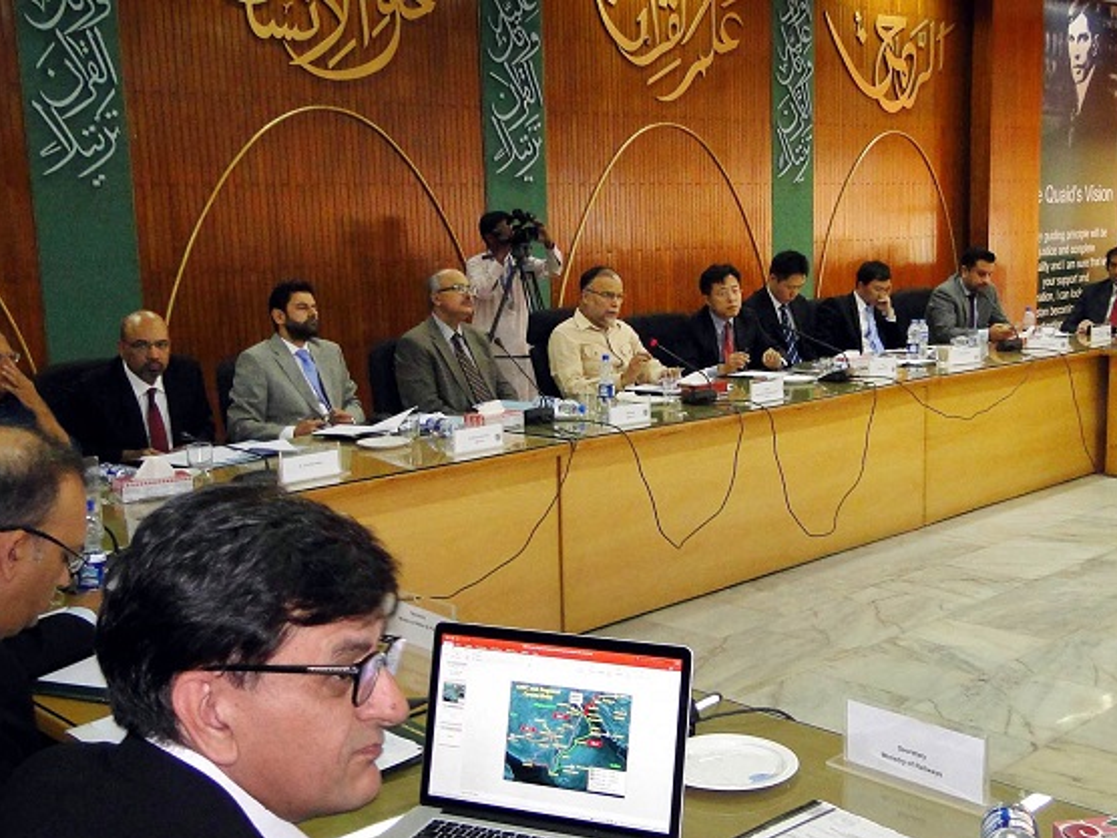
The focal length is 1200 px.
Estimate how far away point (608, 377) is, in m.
4.605
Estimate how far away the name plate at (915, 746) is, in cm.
150.8
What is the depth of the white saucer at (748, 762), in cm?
160.3
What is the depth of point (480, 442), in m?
3.688
